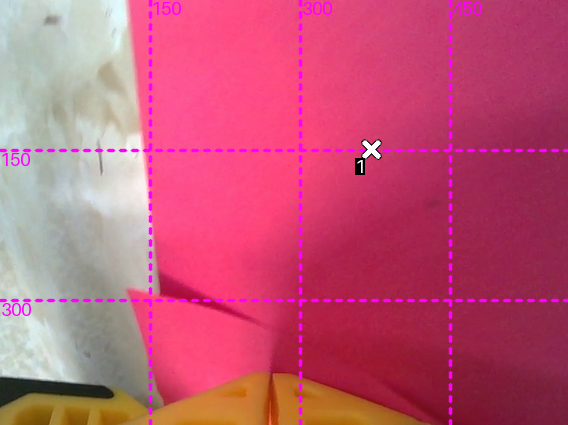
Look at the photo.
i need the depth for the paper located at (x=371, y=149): 2.5in.
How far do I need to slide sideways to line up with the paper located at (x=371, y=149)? 0.6in right.
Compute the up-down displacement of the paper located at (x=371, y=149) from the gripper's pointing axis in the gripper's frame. 2.3in up.
